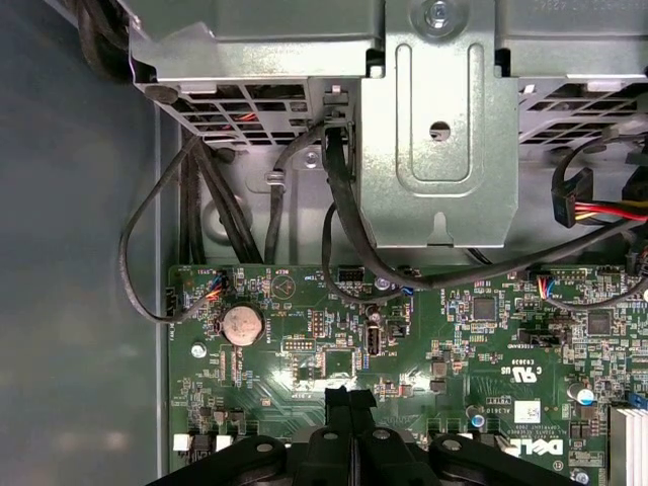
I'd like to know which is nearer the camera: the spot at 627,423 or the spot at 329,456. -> The spot at 329,456.
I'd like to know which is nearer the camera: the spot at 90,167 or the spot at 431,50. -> The spot at 431,50.
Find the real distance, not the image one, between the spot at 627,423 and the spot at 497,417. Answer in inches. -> Around 2.3 in, point to point.
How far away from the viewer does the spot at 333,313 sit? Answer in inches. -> Roughly 8.1 in.
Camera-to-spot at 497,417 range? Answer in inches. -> That's 8.0 in.
